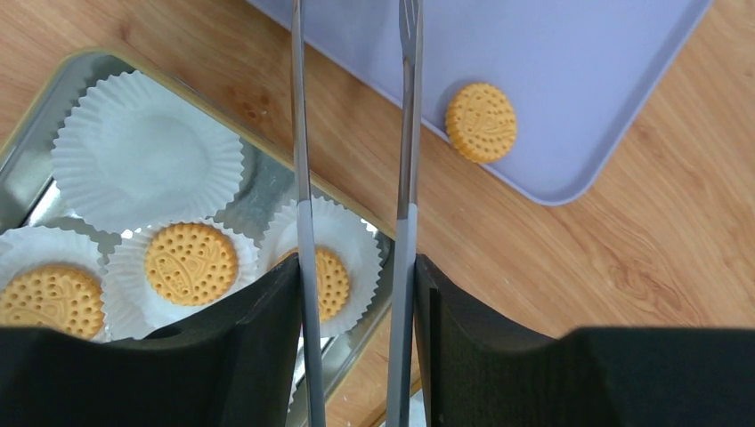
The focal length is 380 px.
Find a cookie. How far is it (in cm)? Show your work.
Location: (481, 119)
Edges: (455, 96), (509, 150)
Size in pixels = sqrt((509 - 455)**2 + (150 - 96)**2) = 76 px
Actual size ~ 4.6 cm
Distance from the camera = focal length * actual size / size in pixels = 380 * 4.6 / 76 = 23.0 cm
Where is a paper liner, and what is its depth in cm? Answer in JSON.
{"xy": [148, 157], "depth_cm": 20.6}
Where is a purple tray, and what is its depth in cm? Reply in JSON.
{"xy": [575, 55], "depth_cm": 24.8}
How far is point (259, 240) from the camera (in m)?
0.217
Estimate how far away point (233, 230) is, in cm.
21.2
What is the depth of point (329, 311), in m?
0.233
